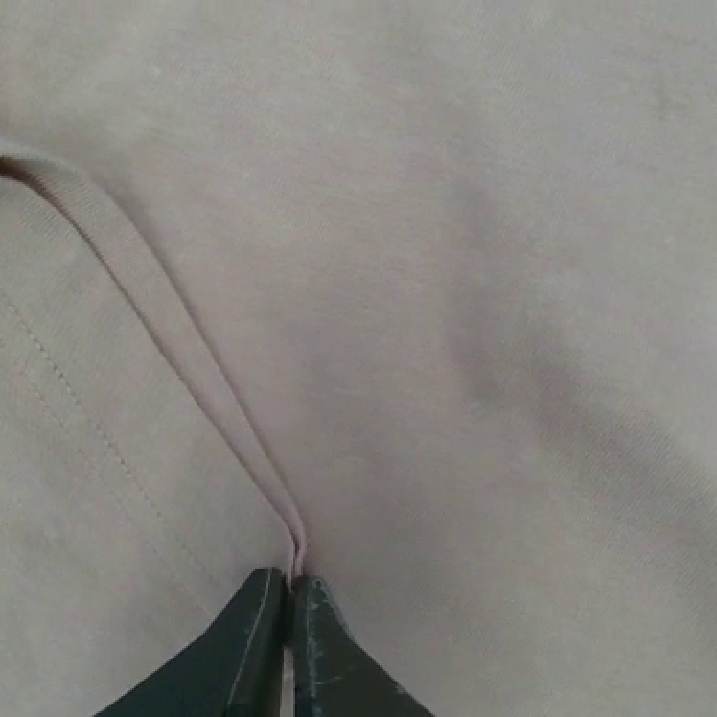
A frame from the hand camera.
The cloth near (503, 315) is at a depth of 14.2 cm.
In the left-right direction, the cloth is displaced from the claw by 4.1 cm to the right.
